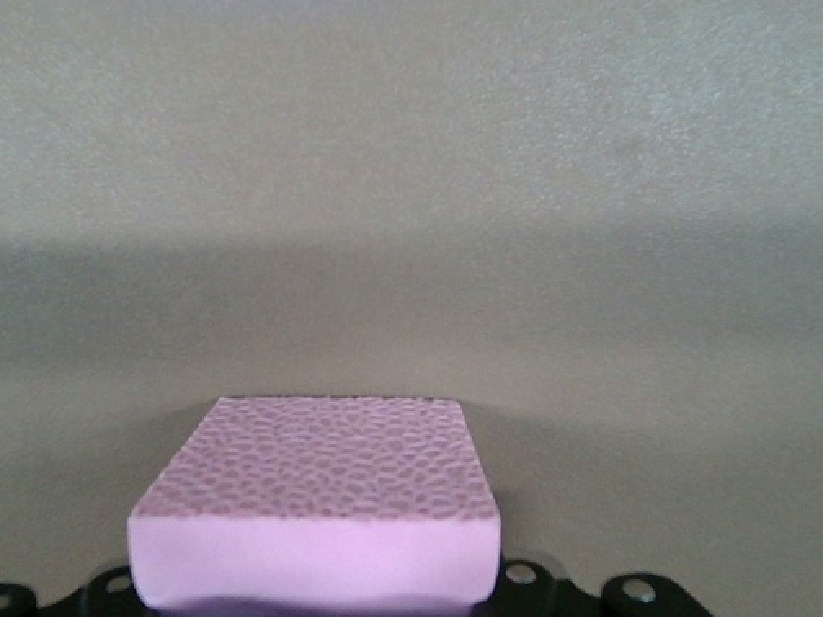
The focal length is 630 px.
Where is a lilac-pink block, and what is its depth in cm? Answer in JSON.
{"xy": [307, 501], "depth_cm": 10.2}
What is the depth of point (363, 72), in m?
0.149
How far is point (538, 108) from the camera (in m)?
0.150
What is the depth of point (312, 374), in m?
0.158
